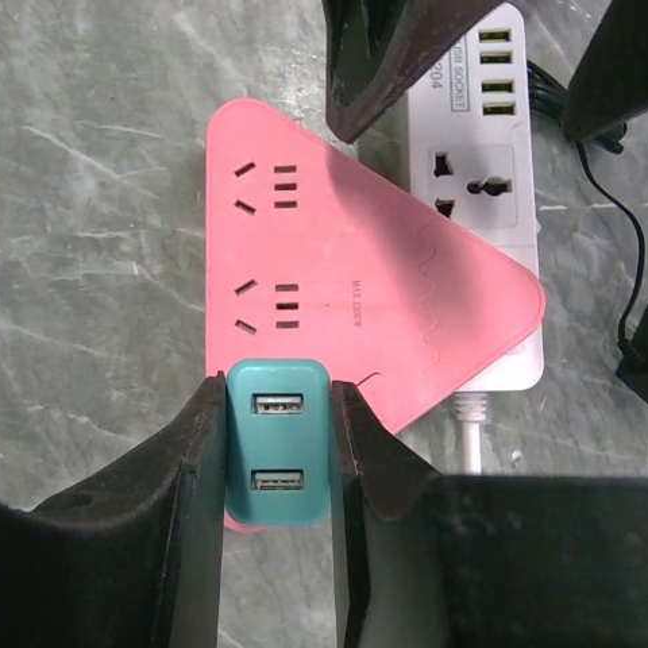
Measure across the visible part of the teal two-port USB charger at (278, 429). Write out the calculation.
Real size ≈ 4.0 cm
Endpoints: (278, 359), (278, 525)
Size in pixels = 525 − 359 = 166 px
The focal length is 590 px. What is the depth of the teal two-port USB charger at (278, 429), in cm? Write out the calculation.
Distance from the camera = focal length × real size ÷ size in pixels = 590 × 4.0 ÷ 166 = 14.2 cm
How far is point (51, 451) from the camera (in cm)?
20.6
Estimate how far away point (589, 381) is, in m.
0.291
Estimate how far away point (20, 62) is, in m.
0.215
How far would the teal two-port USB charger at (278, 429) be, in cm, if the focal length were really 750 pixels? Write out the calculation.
Distance from the camera = focal length × real size ÷ size in pixels = 750 × 4.0 ÷ 166 = 18.1 cm
